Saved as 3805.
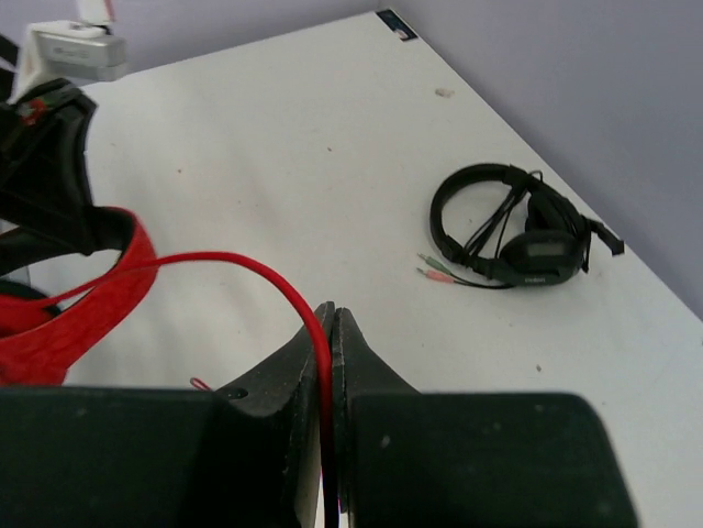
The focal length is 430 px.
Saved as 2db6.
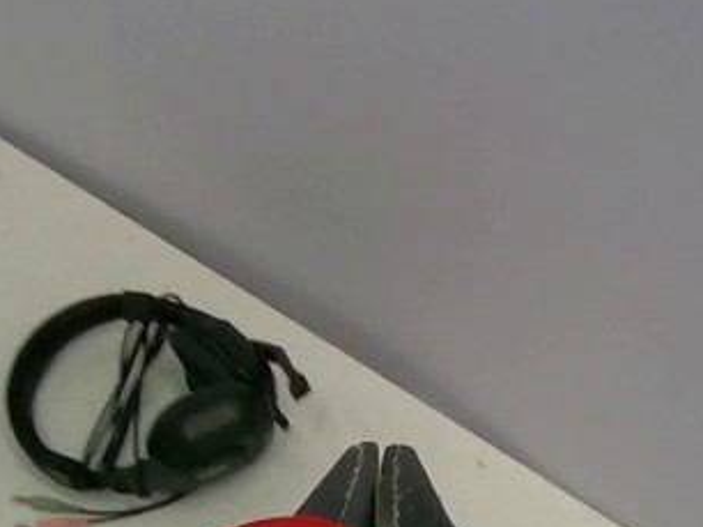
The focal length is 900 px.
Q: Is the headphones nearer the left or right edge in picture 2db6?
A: left
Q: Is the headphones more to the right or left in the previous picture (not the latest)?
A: right
